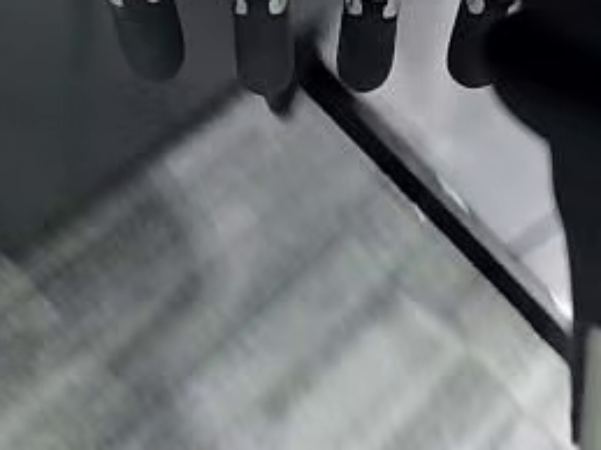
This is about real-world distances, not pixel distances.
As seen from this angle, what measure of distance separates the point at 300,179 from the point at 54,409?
0.30 m

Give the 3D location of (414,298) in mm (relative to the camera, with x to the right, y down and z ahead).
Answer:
(112, 72, 699)

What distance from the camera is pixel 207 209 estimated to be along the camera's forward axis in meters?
0.69

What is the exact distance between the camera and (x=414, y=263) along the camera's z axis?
0.71 metres

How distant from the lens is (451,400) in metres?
0.67

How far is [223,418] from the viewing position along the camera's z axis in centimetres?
63.5

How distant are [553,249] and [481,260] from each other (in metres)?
0.10

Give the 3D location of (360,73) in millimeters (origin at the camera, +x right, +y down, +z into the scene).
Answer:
(14, -35, 167)

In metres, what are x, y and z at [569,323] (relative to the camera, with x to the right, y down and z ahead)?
(0.258, 0.095, 0.673)

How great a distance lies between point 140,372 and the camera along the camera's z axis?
0.64 m

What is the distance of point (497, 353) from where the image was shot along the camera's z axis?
69.4 cm

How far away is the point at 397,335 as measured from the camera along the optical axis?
0.68 meters

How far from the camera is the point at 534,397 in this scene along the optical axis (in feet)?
2.25

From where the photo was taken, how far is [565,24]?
59mm
